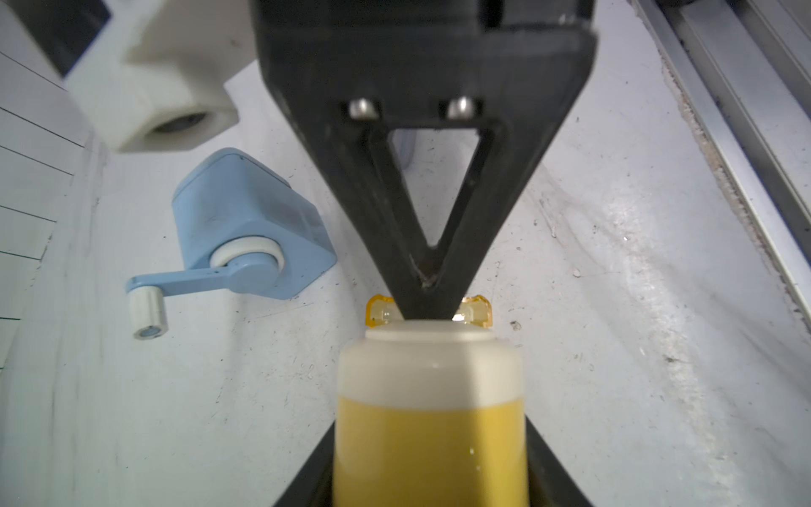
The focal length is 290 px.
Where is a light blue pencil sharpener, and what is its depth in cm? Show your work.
Pixel: (251, 231)
Edge pixels: (197, 167), (233, 291)
Size in the image = sqrt((233 - 197)^2 + (291 - 167)^2) = 129 px
Physical size ≈ 6.8 cm
Depth = focal length * physical size / size in the image = 290 * 6.8 / 129 = 15.3 cm
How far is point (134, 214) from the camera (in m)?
0.312
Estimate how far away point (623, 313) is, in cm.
14.1
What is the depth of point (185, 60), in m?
0.077
